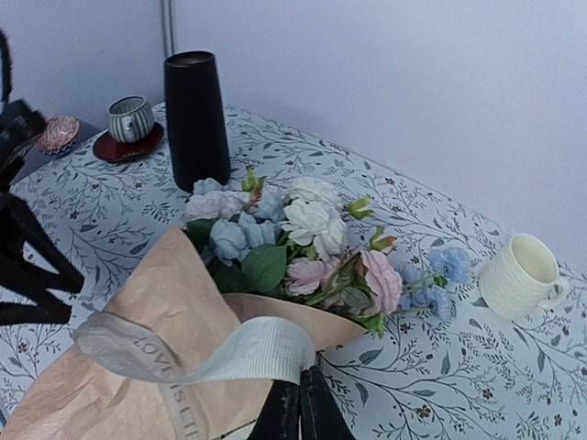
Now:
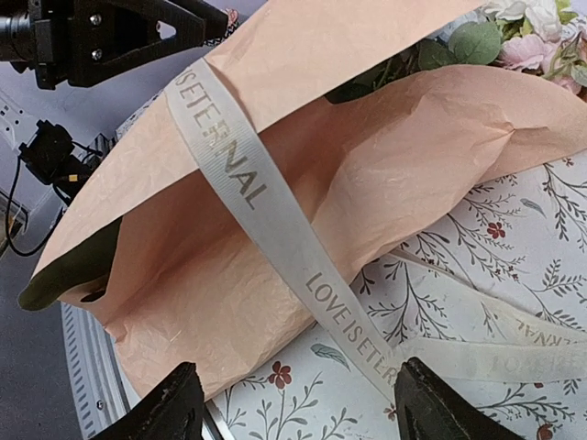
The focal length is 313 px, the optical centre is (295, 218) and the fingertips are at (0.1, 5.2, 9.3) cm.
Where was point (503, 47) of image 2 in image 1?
[288, 271]
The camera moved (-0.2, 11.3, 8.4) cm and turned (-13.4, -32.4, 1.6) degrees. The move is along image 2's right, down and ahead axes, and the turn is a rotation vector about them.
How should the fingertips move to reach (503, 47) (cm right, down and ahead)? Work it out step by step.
Match in image 1: (288, 271)
Lens distortion: too large to triangulate
Depth by eye ≈ 18.0 cm
Right of the camera ≈ 16.2 cm
Down from the camera ≈ -13.3 cm
From the fingertips = (right, down, depth) - fingertips = (16.2, -13.3, 18.0) - (0.1, 5.2, 9.3) = (16.1, -18.5, 8.7) cm
Between the fingers? no
